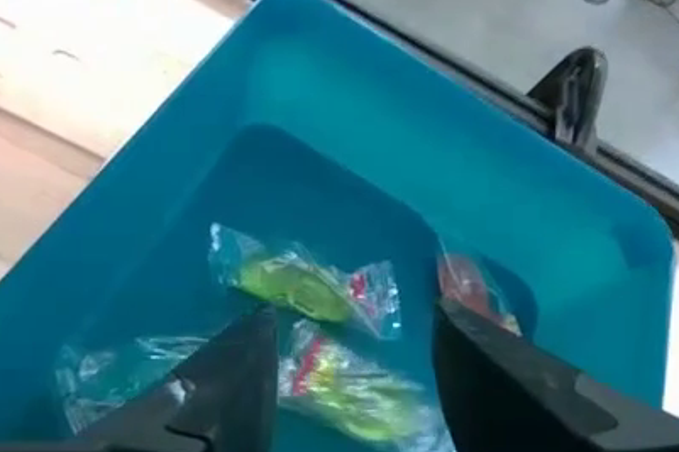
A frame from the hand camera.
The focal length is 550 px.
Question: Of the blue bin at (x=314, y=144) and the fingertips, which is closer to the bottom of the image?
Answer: the fingertips

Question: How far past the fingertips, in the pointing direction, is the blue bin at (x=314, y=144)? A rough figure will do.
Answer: 16 centimeters

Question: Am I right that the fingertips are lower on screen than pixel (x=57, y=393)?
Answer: no

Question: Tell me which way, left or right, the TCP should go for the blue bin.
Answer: left

